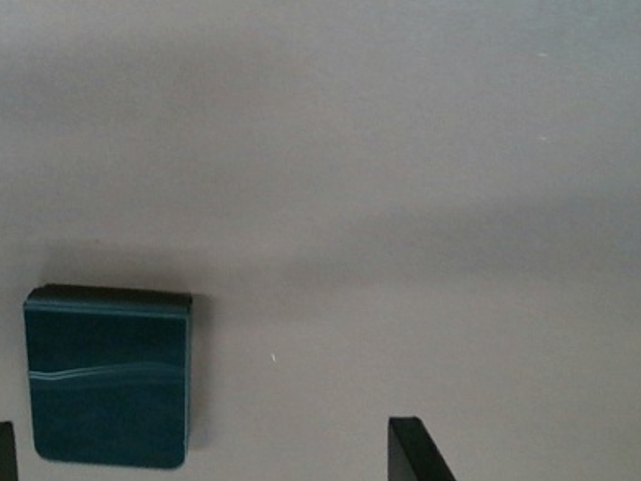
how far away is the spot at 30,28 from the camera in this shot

23.2 centimetres.

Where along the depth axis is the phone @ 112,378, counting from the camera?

27.1 centimetres.

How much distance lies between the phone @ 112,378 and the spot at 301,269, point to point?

9.6 centimetres.

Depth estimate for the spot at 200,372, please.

29.2 centimetres.

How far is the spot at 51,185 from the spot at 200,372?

10.8 centimetres.

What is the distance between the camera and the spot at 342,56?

24.5 centimetres.

